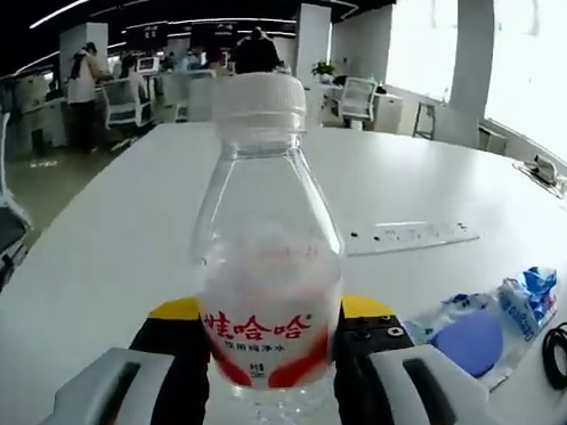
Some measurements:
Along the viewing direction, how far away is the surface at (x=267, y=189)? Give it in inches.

2.8 in

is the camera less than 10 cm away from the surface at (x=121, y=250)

no

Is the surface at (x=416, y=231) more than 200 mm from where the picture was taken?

yes

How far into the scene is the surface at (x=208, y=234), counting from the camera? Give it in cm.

7.2 cm

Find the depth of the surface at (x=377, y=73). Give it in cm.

384.2 cm

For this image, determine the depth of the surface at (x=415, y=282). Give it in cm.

25.1 cm

